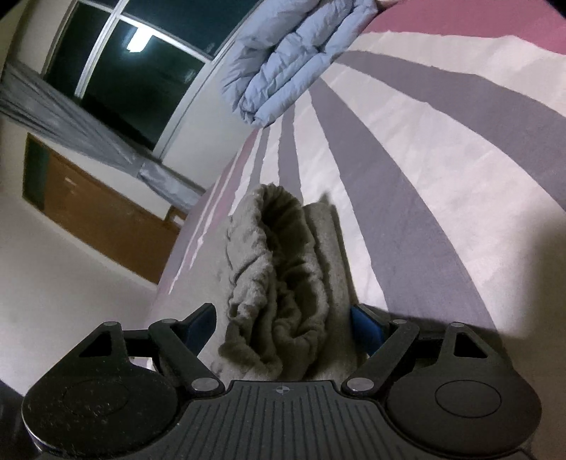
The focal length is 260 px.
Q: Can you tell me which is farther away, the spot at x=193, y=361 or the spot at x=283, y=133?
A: I'd go with the spot at x=283, y=133.
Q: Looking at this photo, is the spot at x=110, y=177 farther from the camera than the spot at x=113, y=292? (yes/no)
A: No
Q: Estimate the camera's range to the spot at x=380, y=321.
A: Depth: 4.0 inches.
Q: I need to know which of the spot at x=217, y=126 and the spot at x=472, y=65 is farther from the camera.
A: The spot at x=217, y=126 is farther.
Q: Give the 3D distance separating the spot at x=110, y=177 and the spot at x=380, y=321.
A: Straight line: 86.6 inches.
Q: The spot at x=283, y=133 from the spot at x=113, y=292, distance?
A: Straight line: 93.9 inches.
